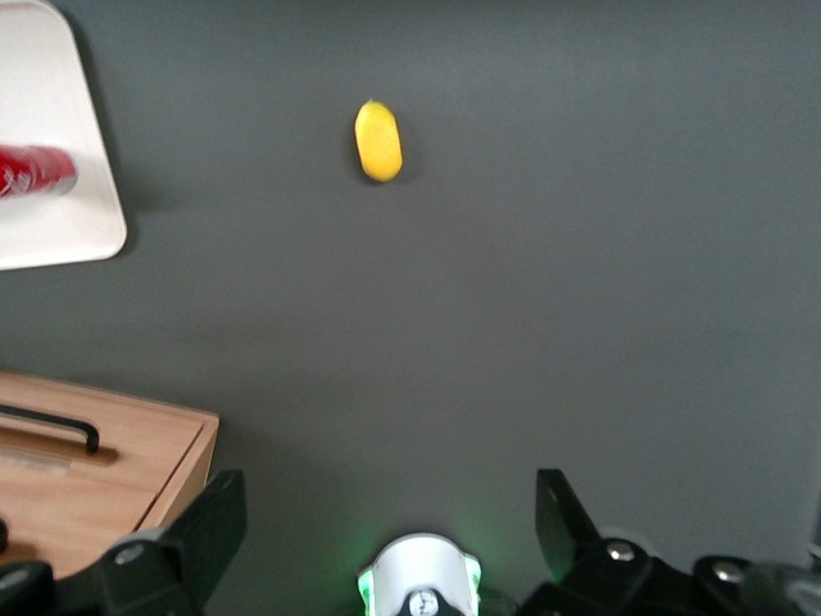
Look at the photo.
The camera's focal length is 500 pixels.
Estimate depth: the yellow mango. 52.8 centimetres
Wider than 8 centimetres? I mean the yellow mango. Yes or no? No
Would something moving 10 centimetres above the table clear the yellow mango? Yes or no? Yes
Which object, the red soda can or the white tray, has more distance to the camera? The white tray
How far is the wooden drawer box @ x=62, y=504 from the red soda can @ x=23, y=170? 31.3 centimetres
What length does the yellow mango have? 8.8 centimetres
